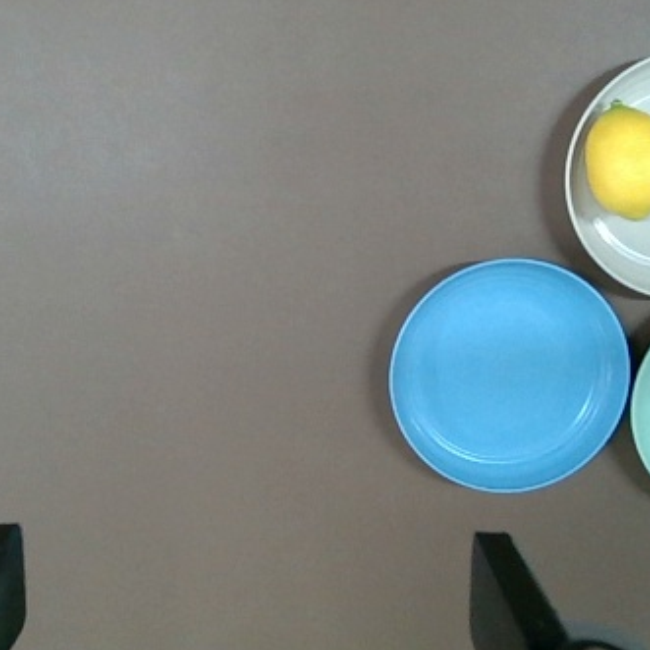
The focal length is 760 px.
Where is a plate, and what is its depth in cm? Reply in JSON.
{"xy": [511, 360], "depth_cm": 64.1}
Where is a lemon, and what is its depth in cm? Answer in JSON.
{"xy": [629, 154], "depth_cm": 56.2}
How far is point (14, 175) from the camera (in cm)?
63.2
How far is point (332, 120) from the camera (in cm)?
62.2
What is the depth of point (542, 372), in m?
0.642
